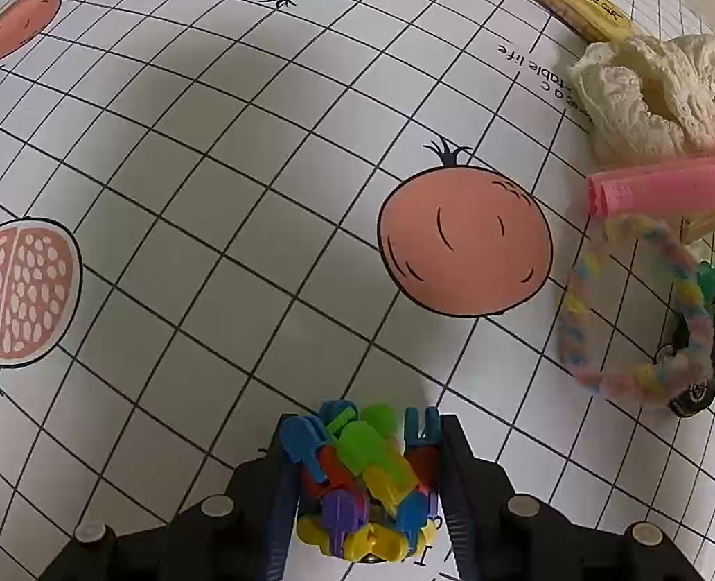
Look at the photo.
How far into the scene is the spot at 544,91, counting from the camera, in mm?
242
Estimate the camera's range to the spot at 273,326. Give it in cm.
18.0
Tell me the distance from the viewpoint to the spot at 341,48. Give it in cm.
22.6
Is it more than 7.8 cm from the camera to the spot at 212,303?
Yes
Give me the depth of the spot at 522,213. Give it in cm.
21.2
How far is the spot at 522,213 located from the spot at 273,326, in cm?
14.0
